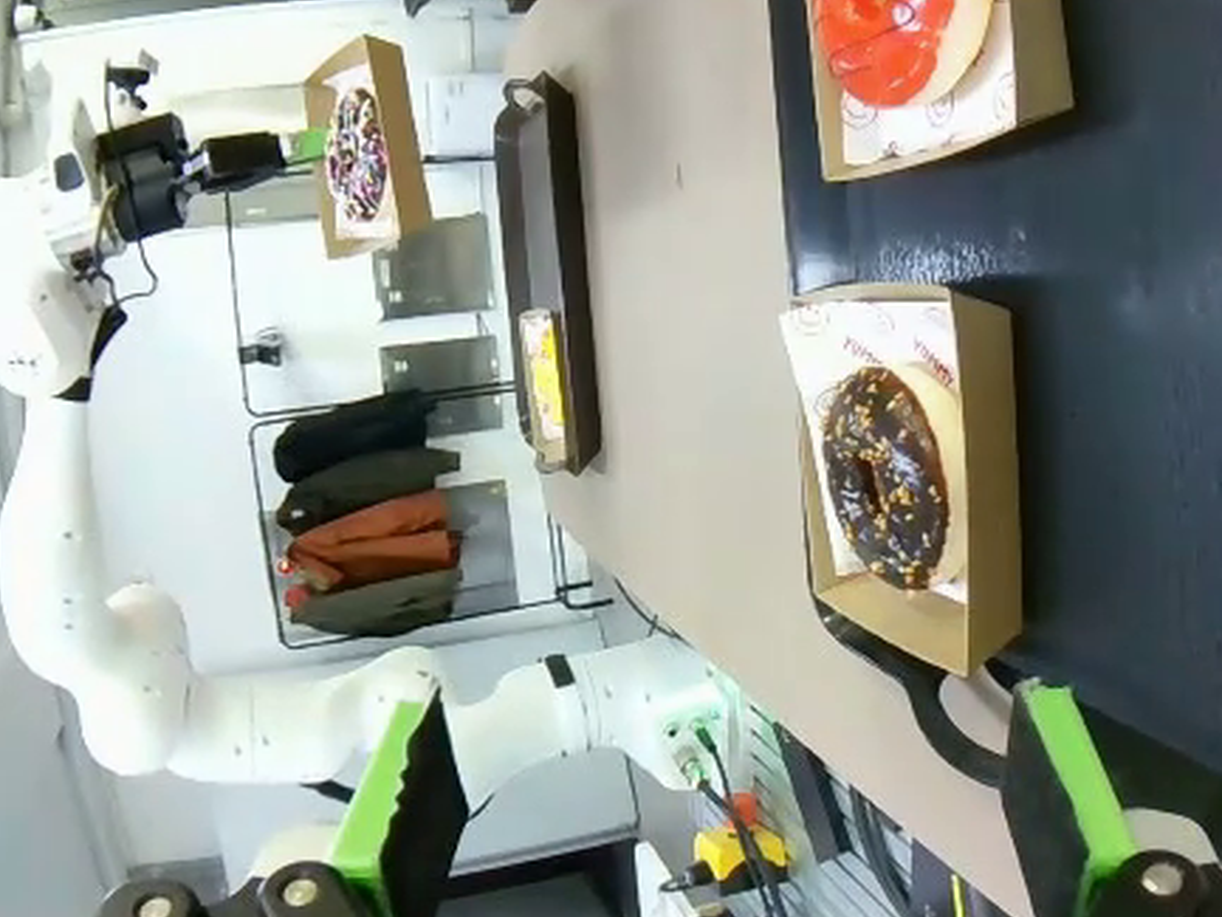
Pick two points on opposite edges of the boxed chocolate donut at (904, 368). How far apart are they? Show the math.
Actual size ~ 15.0 cm
Edge pixels: (895, 287), (910, 653)
Apparent size = sqrt((910 - 895)**2 + (653 - 287)**2) = 366 px
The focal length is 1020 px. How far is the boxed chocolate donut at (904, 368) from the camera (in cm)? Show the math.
Depth = focal length * actual size / apparent size = 1020 * 15.0 / 366 = 41.8 cm
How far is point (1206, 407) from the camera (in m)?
0.286
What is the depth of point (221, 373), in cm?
407.0
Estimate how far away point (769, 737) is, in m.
1.029
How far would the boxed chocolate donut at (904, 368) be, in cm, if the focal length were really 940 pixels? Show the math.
Depth = focal length * actual size / apparent size = 940 * 15.0 / 366 = 38.5 cm
